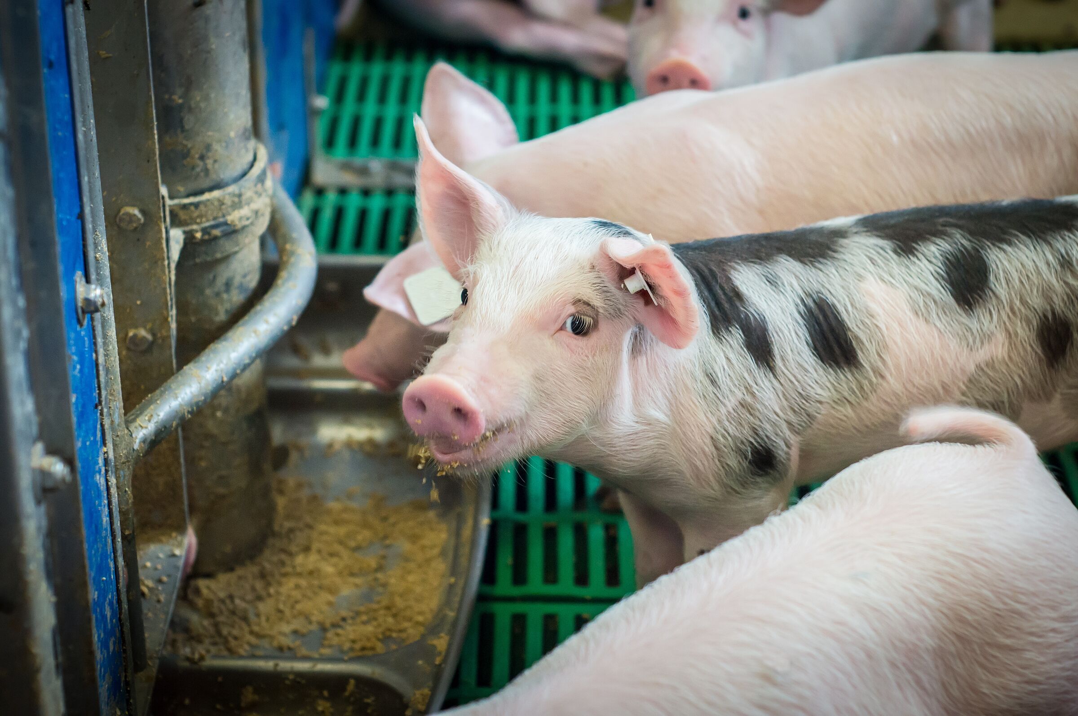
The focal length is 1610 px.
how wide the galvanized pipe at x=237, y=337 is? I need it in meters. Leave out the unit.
0.03
